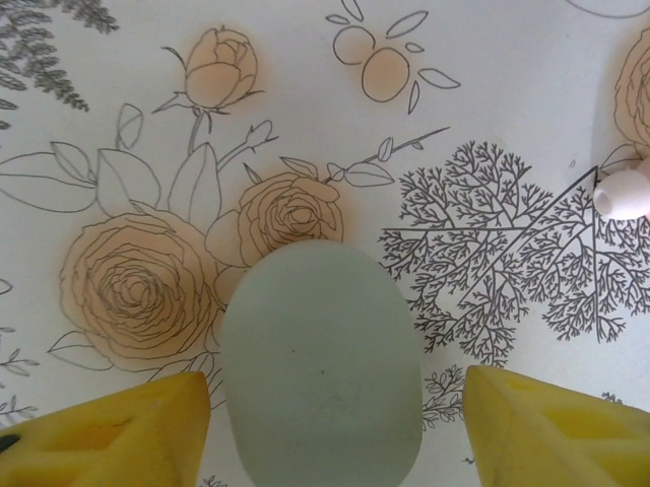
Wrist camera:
| sensor-to-surface at (81, 220) distance | 9.6 centimeters. |
| sensor-to-surface at (267, 286) distance | 7.5 centimeters. |
| sensor-to-surface at (226, 74) distance | 9.3 centimeters. |
